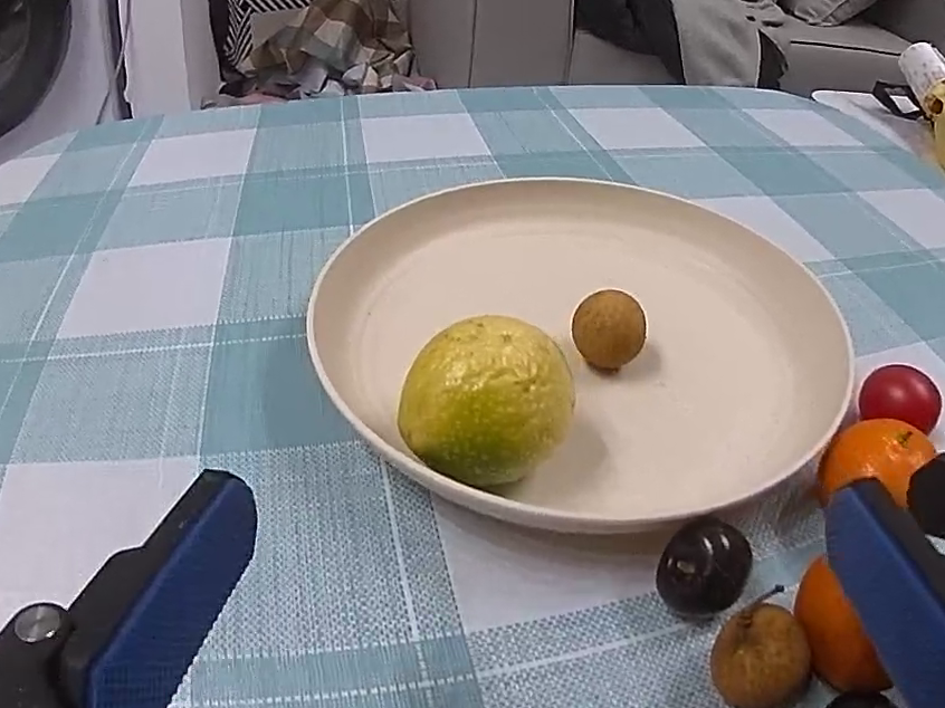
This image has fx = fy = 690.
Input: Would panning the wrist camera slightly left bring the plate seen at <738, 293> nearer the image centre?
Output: no
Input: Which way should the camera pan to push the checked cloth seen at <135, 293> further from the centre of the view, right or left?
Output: right
